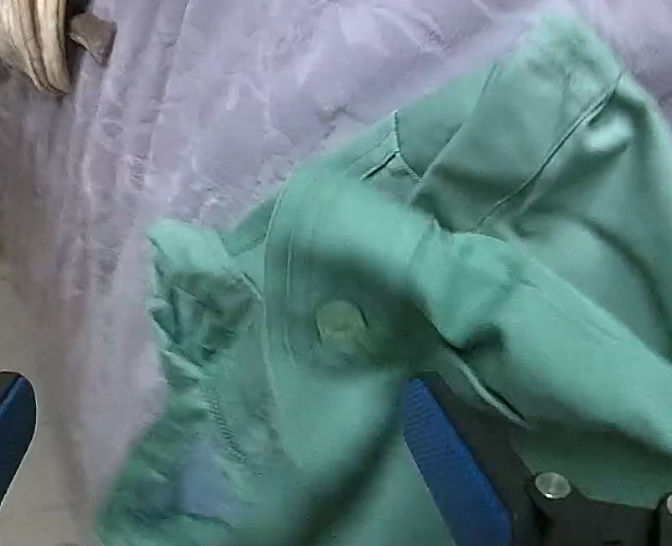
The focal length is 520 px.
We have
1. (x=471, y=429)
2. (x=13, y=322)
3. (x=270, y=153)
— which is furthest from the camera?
(x=13, y=322)

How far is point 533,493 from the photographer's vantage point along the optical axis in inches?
2.92

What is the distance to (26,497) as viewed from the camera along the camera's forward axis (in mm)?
1639

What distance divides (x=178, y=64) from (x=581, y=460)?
0.338 meters

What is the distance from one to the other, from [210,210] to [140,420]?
0.298 metres

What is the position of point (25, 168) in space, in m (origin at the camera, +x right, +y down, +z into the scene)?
(-0.609, -0.207, 0.880)

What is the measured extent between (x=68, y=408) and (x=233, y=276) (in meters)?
0.729

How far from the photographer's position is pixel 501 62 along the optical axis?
13.6cm

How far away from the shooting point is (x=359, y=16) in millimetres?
196

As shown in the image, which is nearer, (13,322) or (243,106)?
(243,106)

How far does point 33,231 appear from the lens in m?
0.872

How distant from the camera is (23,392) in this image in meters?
0.092

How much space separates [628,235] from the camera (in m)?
0.124

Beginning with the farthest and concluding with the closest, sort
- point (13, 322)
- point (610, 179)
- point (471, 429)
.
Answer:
point (13, 322)
point (610, 179)
point (471, 429)

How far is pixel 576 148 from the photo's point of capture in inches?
5.00

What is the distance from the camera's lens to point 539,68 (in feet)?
0.417

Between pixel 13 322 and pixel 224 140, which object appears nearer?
pixel 224 140

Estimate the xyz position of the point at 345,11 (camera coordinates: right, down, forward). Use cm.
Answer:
(0.8, -11.0, 20.2)

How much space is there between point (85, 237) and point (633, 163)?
0.602 m

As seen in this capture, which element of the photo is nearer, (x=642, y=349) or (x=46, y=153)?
(x=642, y=349)

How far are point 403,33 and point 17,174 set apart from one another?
3.563ft

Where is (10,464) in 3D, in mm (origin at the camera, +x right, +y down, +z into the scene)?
(-61, 39, 82)
